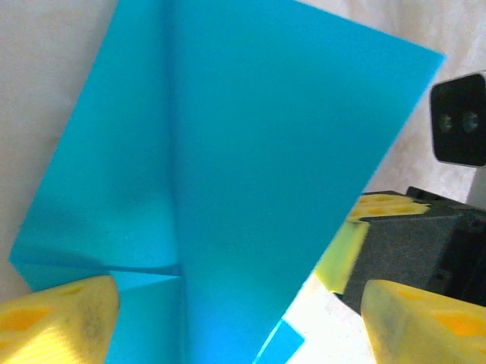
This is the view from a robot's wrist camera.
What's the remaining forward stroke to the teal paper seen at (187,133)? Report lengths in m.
0.018

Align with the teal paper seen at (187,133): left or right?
left

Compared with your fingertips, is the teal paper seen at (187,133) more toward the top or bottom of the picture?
top

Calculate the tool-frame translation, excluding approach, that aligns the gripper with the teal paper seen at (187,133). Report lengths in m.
left: 0.016 and up: 0.046

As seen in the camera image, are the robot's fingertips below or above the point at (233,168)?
below

